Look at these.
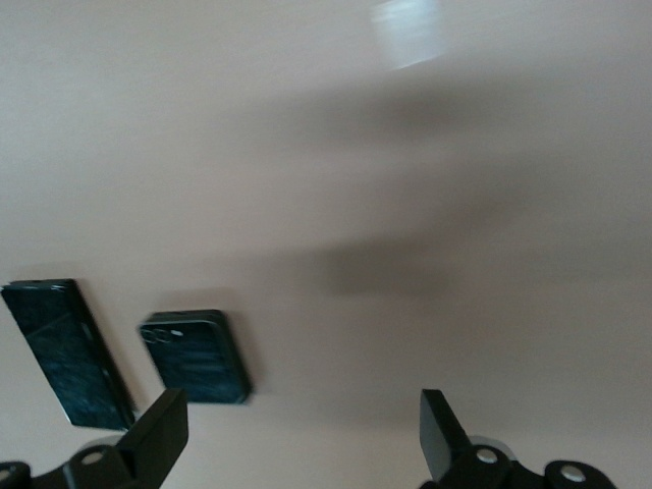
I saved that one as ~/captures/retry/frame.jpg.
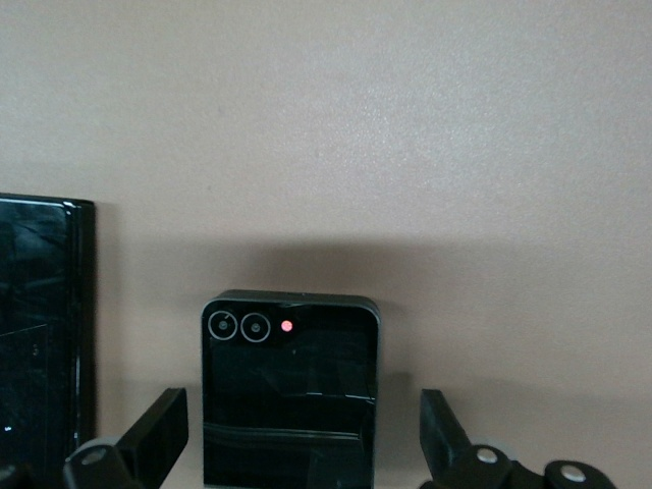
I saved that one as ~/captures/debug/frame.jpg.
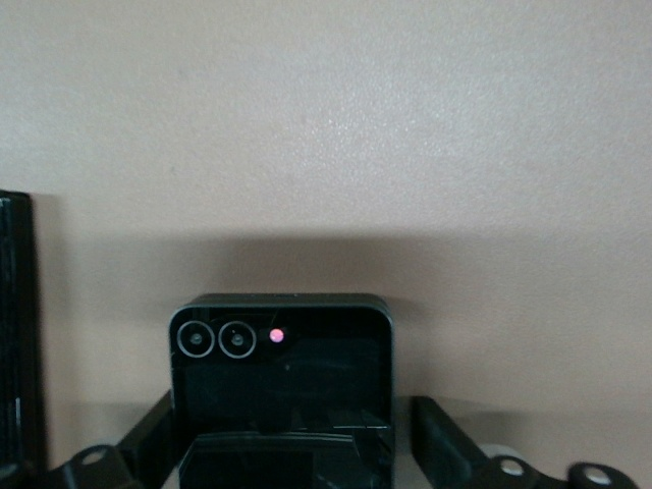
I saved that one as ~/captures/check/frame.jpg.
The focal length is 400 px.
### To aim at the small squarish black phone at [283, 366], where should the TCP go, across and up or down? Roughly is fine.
left: 0 cm / up: 3 cm

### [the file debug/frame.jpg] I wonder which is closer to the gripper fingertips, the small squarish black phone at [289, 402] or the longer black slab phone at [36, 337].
the small squarish black phone

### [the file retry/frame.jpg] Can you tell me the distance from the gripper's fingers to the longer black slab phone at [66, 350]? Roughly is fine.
28 cm

